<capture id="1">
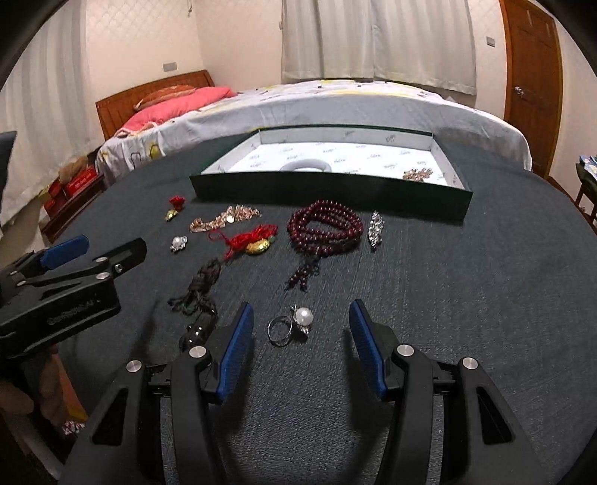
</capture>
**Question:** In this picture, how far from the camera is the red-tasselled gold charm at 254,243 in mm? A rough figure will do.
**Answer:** 193 millimetres.

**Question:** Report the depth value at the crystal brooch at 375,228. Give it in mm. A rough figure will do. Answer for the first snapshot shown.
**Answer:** 188 millimetres.

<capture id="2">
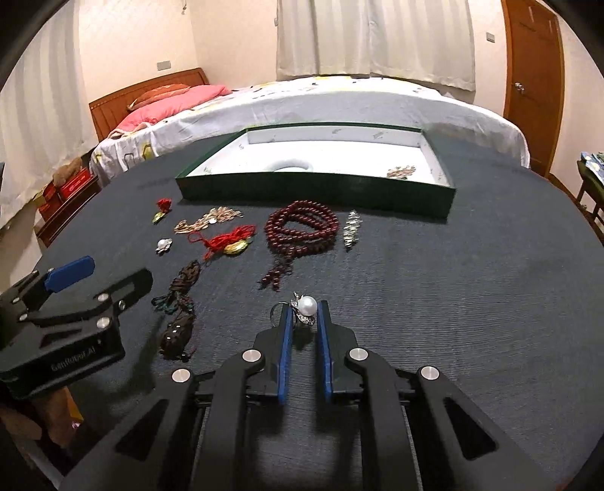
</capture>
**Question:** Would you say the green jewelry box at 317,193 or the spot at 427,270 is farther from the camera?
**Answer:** The green jewelry box at 317,193.

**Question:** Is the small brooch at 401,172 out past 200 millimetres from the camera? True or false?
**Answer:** True.

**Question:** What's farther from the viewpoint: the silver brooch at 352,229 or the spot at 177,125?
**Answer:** The spot at 177,125.

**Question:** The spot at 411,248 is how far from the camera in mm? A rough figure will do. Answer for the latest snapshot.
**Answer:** 176 millimetres.

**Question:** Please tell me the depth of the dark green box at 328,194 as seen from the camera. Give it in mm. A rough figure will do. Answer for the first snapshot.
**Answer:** 224 millimetres.

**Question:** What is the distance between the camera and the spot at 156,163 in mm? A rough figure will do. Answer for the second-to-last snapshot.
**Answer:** 492 millimetres.

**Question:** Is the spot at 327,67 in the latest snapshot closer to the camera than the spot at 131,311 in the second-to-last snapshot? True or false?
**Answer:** False.

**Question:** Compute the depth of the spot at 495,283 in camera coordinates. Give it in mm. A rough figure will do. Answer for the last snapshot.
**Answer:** 138 millimetres.

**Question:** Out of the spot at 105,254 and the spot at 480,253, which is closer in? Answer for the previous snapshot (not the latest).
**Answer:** The spot at 105,254.

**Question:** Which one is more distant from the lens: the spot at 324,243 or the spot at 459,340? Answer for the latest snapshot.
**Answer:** The spot at 324,243.

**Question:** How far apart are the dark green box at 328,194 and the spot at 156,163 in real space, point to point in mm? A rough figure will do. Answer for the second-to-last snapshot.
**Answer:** 527 millimetres.

